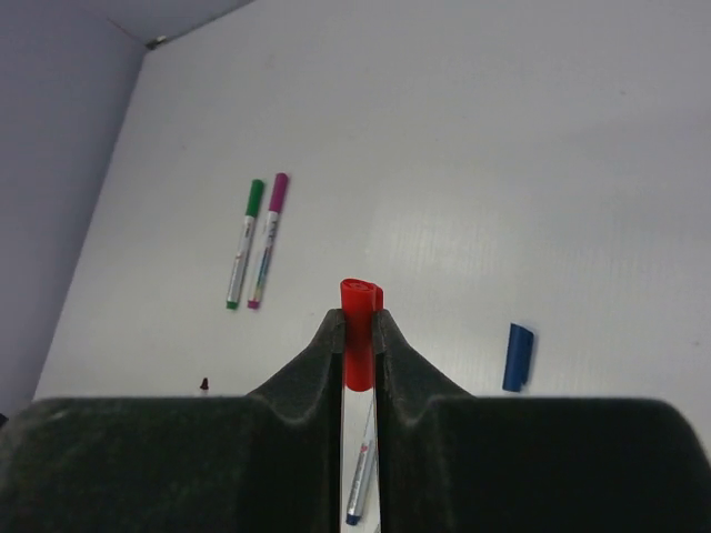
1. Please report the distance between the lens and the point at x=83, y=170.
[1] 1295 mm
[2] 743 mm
2
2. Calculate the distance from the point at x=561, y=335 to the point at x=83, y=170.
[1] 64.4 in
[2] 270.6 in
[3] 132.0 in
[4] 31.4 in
4
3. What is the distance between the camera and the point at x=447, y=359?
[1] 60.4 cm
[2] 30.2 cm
2
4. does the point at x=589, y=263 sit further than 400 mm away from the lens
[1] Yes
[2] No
2
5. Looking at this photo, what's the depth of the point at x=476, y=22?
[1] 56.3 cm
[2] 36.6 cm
2
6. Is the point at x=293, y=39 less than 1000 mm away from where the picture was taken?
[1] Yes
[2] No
1
